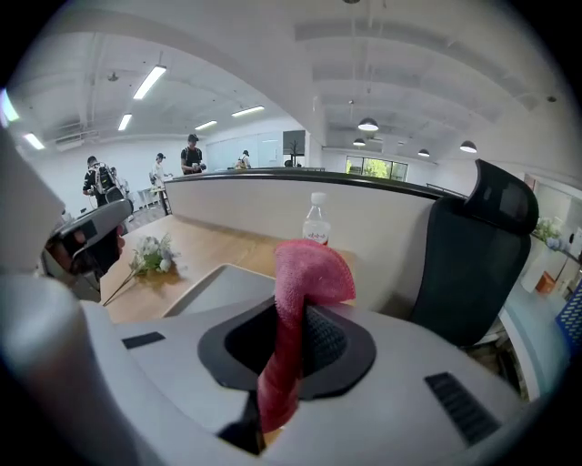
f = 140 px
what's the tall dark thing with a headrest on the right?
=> an office chair
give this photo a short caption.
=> gripper view of a desk in a bright white office
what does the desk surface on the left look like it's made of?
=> it looks like light-coloured wood or a wood-look laminate.
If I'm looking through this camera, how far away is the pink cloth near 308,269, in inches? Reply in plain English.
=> It's about 3.7 inches away.
